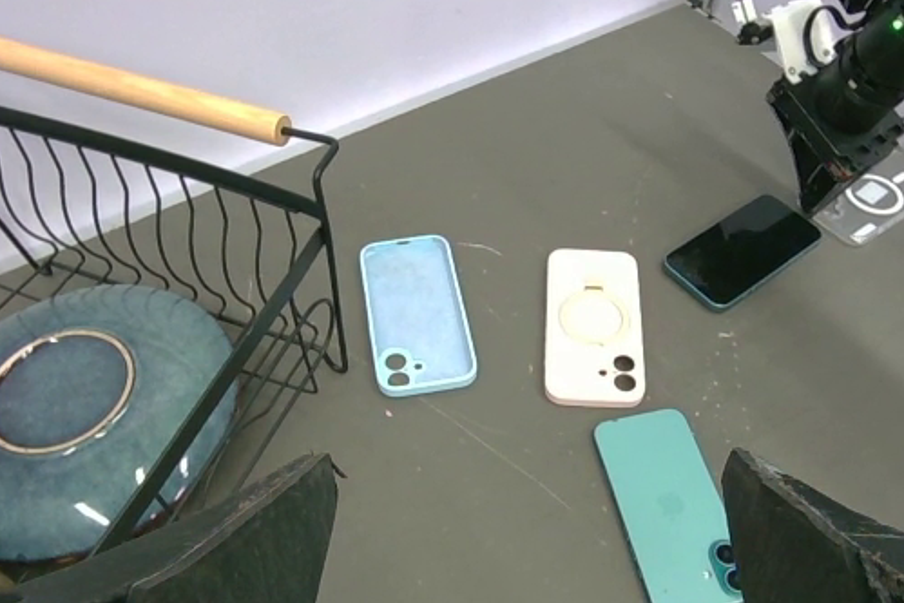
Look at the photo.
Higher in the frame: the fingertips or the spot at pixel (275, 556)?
the fingertips

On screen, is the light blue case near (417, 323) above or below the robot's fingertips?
above

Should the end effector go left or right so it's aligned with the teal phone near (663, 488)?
right

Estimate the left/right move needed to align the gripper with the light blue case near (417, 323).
8.7 centimetres left

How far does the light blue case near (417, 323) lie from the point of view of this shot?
56.5 centimetres

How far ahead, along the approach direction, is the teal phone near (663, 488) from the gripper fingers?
17.8 centimetres

